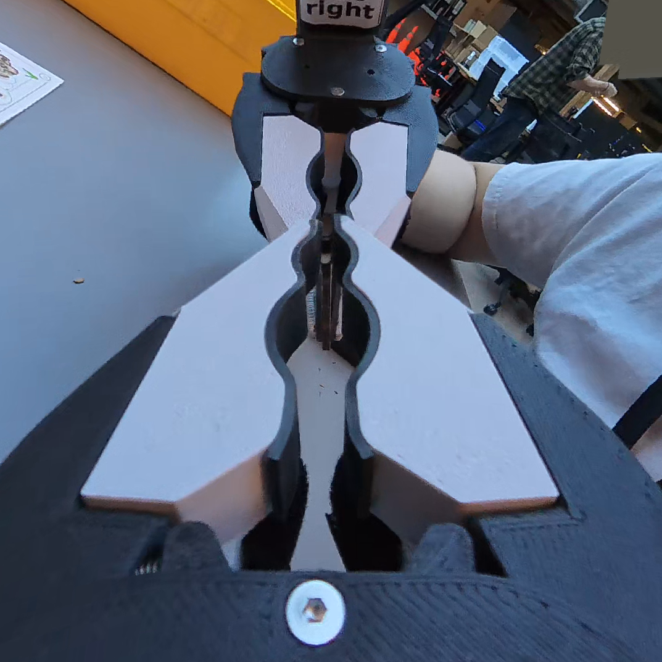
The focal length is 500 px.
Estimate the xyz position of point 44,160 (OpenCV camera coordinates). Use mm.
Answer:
(-147, -90, 246)

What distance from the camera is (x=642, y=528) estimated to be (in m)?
0.07

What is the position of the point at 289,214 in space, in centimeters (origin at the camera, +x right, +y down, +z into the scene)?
(-1.5, -4.5, 18.1)

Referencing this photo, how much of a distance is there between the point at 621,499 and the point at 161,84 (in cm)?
42.6

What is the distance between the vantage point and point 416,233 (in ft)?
1.53

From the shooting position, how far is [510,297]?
3191 millimetres

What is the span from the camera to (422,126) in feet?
0.69

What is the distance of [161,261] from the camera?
0.26 meters

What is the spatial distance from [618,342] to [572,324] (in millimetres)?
39

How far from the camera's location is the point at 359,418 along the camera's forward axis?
0.08 m

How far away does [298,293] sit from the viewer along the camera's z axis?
10.2 cm

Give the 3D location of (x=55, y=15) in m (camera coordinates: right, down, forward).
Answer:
(-0.209, -0.242, 0.347)

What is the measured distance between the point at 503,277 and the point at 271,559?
322.6 centimetres

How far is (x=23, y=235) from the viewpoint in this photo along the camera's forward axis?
0.21 m

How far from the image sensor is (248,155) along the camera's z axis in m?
0.19
